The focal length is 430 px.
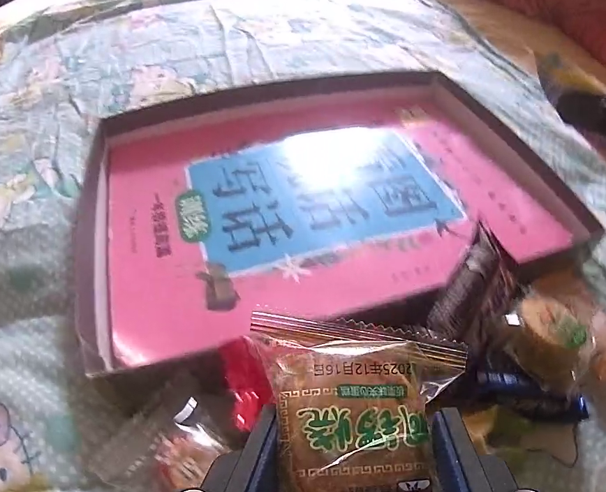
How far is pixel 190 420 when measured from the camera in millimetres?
158

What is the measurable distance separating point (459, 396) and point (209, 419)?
0.346ft

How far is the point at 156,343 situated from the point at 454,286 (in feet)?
0.472

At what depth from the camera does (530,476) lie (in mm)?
159

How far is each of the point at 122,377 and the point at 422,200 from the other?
213 mm

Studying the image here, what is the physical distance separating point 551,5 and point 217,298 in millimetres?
838

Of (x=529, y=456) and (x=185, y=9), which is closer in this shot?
(x=529, y=456)

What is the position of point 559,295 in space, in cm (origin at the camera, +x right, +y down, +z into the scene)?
(14.7, 2.5, 21.6)

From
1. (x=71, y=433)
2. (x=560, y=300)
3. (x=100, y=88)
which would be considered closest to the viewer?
(x=71, y=433)

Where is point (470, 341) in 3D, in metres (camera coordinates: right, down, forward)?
(0.069, 0.039, 0.166)

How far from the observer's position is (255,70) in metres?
0.415

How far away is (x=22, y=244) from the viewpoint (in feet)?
0.811

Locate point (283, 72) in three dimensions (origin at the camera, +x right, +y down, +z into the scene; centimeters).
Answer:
(-2.3, -17.5, 41.1)

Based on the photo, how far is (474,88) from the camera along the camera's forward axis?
1.372ft

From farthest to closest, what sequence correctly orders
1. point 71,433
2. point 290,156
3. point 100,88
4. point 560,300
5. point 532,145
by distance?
point 100,88, point 532,145, point 290,156, point 560,300, point 71,433

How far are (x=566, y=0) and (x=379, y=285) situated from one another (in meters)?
0.768

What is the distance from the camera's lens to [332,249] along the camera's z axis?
0.818ft

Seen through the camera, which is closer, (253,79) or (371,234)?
(371,234)

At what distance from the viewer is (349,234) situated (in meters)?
0.258

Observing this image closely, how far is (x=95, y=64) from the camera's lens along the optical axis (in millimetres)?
438

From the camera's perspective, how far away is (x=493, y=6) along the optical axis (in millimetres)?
688

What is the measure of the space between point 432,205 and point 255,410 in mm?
187

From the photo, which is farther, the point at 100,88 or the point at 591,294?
the point at 100,88
